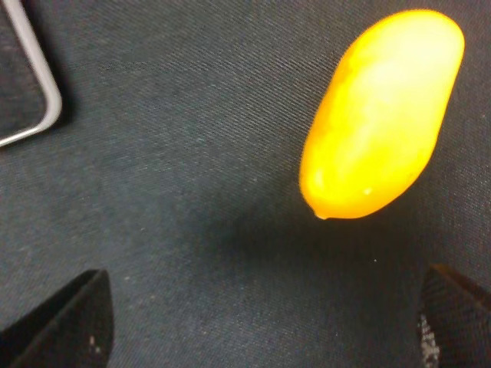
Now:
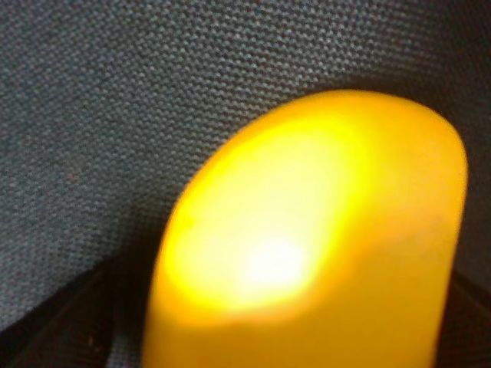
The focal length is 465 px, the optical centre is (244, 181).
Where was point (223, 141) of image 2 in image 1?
[366, 27]
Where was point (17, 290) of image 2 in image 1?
[257, 67]
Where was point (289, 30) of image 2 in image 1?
out of view
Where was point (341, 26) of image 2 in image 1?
out of view
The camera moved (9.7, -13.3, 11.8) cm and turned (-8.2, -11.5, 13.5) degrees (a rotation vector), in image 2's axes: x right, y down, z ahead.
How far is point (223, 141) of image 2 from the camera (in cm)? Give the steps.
Match in image 1: (366, 27)
Lens distortion: small
Corrected for the turn = (366, 27) rotated by (8.2, 11.5, -13.5) degrees = (429, -106)
Disparity in y = -106 - 141 = -247 px
Pixels from centre = -106 - 181 = -287 px
Depth = (focal length * move down - pixels from centre * move ahead) / disparity = (465 * (-13.3) - (-287) * 11.8) / (-247) = (-6184.5 - (-3386.6)) / (-247) = -2797.9 / (-247) = 11.3 cm
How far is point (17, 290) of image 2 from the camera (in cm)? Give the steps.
Match in image 1: (257, 67)
Lens distortion: small
Corrected for the turn = (257, 67) rotated by (8.2, 11.5, -13.5) degrees = (317, -21)
Disparity in y = -21 - 290 = -311 px
Pixels from centre = -21 - 181 = -202 px
Depth = (focal length * move down - pixels from centre * move ahead) / disparity = (465 * (-13.3) - (-202) * 11.8) / (-311) = (-6184.5 - (-2383.6)) / (-311) = -3800.9 / (-311) = 12.2 cm
